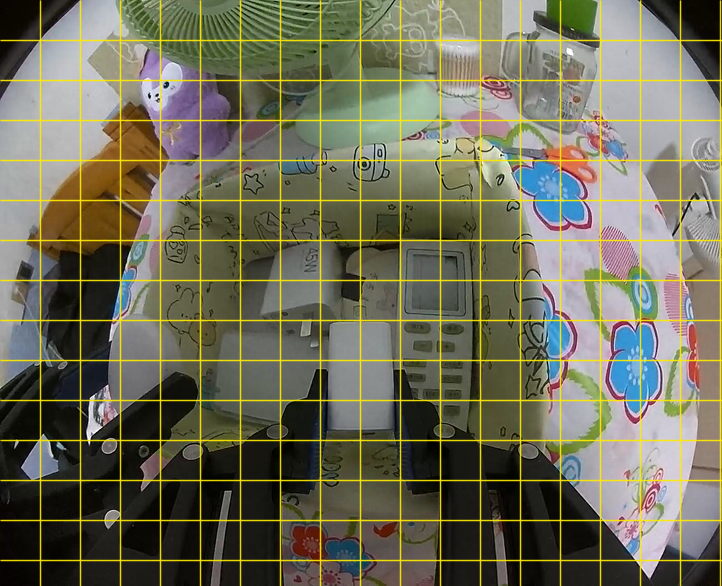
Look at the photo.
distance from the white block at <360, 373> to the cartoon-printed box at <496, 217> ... 0.090 m
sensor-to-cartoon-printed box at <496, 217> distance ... 0.109 m
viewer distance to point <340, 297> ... 0.178 m
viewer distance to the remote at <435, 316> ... 0.149 m
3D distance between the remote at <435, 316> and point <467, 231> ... 0.057 m
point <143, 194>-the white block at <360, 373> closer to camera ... the white block at <360, 373>
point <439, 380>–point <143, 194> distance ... 0.679 m
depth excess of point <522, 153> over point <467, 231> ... 0.053 m
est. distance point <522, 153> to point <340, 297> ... 0.230 m
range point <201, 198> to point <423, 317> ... 0.153 m
